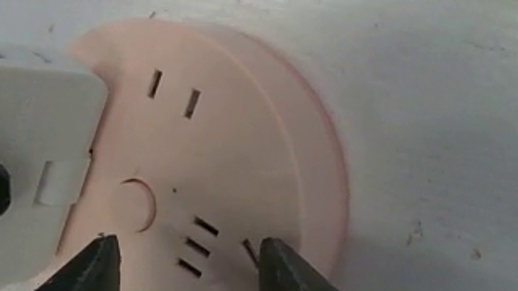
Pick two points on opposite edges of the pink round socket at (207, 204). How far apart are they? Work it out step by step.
Actual span: about 7.3 cm
Opposite edges: (82, 196), (346, 213)
Span in the image = sqrt((346 - 82)^2 + (213 - 196)^2) = 265 px
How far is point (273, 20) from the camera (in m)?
0.178
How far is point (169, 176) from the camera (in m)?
0.165
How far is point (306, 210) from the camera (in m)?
0.147
